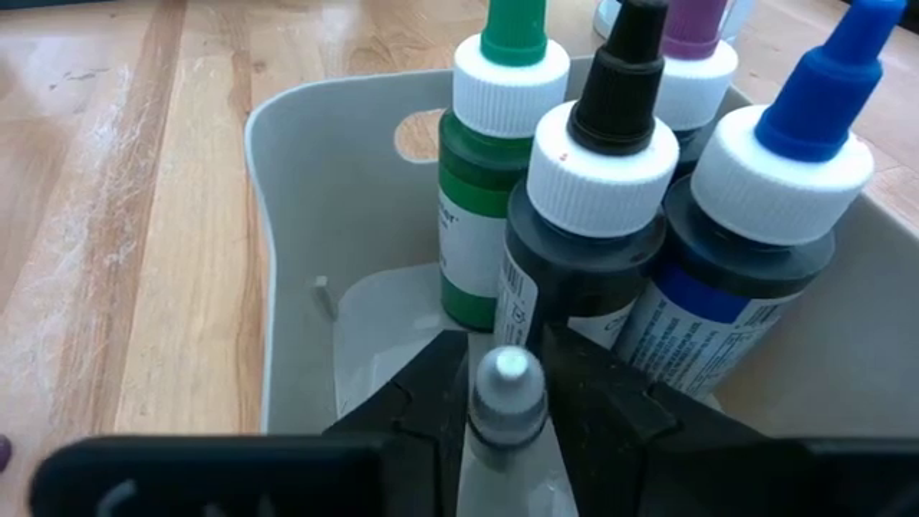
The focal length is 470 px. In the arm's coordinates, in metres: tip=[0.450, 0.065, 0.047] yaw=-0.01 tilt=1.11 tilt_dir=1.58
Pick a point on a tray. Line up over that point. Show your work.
Tray: at (289, 203)
Spot straight below the gripper: (499, 433)
Error right in the picture ~ -0.063 m
Error up in the picture ~ 0.048 m
Picture right, in the arm's axes = (cos(yaw), sin(yaw)) = (cos(-0.01), sin(-0.01)) = (1.000, -0.010)
Picture up, in the arm's axes = (-sin(yaw), cos(yaw)) = (0.010, 1.000)
Move = error right * picture right + error up * picture up = -0.063 * (1.000, -0.010) + 0.048 * (0.010, 1.000) = (-0.063, 0.049) m
Goal = tip + move = (0.450, 0.065) + (-0.063, 0.049) = (0.387, 0.114) m
Distance to move = sqrt((-0.063)**2 + 0.049**2) = 0.080 m
Lined up before moving (within 0.02 m)? 0.080 >= 0.02, so no
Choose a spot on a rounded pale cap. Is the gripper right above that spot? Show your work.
Rounded pale cap: at (503, 376)
Spot straight below the gripper: (499, 433)
Error right in the picture ~ -0.002 m
Error up in the picture ~ -0.016 m (as if seen from straight overhead; perspective puts the point's pixel above the landing spot)
Picture right, in the arm's axes = (cos(yaw), sin(yaw)) = (cos(-0.01), sin(-0.01)) = (1.000, -0.010)
Picture up, in the arm's axes = (-sin(yaw), cos(yaw)) = (0.010, 1.000)
Move = error right * picture right + error up * picture up = -0.002 * (1.000, -0.010) + (-0.016) * (0.010, 1.000) = (-0.002, -0.016) m
Goal = tip + move = (0.450, 0.065) + (-0.002, -0.016) = (0.448, 0.049) m
Distance to move = sqrt((-0.002)**2 + (-0.016)**2) = 0.016 m
Lined up (within 0.02 m)? 0.016 < 0.02, so yes
